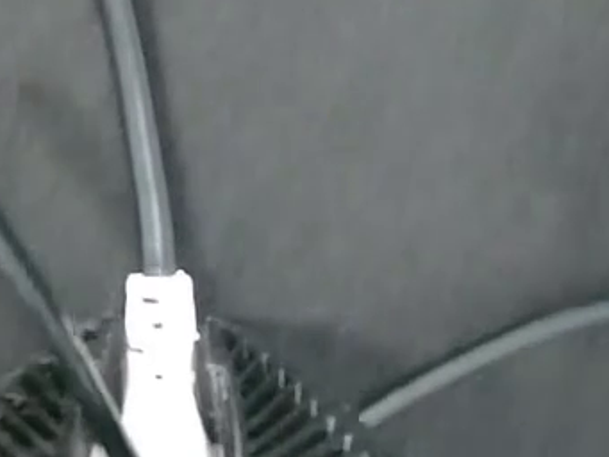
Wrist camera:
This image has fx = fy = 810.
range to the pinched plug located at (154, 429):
4.7 inches
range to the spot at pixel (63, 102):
4.4 inches
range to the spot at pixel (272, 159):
4.7 inches
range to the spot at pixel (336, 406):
4.2 inches
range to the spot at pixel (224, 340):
4.8 inches
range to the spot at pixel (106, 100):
4.4 inches
